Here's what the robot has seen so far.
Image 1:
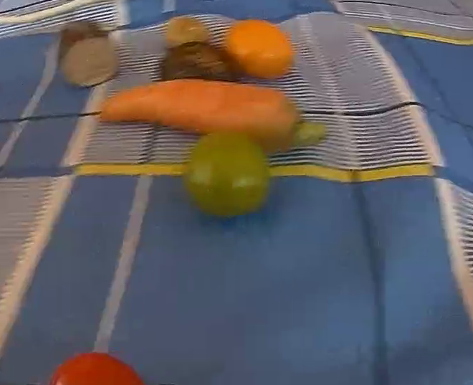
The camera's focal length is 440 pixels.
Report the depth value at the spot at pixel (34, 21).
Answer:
The depth is 0.293 meters.
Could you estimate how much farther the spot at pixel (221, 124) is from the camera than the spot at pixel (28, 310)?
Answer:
The spot at pixel (221, 124) sits 0.050 meters further back.
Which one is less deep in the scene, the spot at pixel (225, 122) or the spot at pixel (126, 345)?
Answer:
The spot at pixel (126, 345), by the look of it.
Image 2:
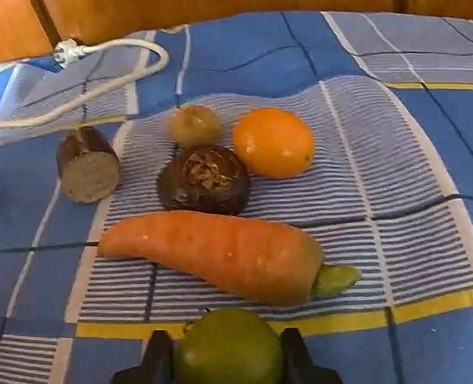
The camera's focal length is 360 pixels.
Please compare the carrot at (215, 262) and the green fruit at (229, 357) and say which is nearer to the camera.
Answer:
Pretty sure it's the green fruit.
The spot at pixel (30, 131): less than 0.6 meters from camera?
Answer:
yes
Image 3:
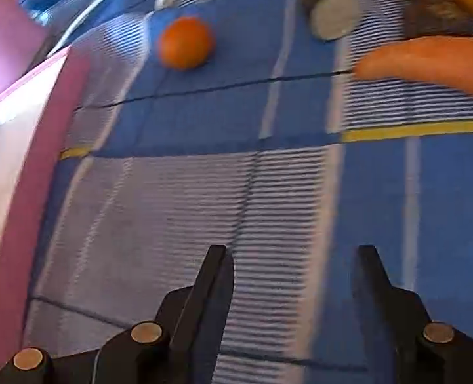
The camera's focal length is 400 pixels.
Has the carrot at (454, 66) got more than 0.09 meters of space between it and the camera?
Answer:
yes
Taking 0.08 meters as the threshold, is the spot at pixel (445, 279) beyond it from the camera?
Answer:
yes
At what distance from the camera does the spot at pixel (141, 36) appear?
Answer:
Looks like 0.314 meters.
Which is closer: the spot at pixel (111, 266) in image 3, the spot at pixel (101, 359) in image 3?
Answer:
The spot at pixel (101, 359) in image 3, I think.
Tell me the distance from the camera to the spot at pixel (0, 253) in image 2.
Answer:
The spot at pixel (0, 253) in image 2 sits about 0.170 meters away.
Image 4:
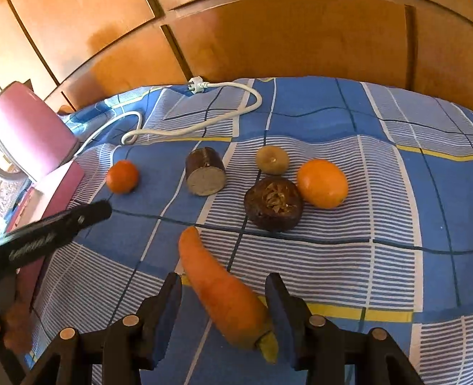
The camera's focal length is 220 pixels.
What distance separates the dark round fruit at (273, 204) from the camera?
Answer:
It's 0.144 meters away.
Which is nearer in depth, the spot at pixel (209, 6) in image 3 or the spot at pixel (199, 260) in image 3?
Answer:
The spot at pixel (199, 260) in image 3 is the nearer one.
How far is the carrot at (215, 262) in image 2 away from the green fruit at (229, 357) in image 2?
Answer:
Approximately 0.037 meters.
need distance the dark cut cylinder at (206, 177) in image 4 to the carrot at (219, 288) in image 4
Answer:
Around 0.094 meters.
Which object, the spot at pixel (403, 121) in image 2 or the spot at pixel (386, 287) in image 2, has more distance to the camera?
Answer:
The spot at pixel (403, 121) in image 2 lies farther out.
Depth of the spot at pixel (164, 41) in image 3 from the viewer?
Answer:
0.260 meters from the camera.
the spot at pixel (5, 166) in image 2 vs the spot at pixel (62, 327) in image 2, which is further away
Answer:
The farther one is the spot at pixel (5, 166) in image 2.
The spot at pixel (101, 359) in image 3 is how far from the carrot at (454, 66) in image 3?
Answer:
My estimate is 0.174 meters.
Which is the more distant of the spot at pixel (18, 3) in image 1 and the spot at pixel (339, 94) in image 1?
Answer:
The spot at pixel (18, 3) in image 1.
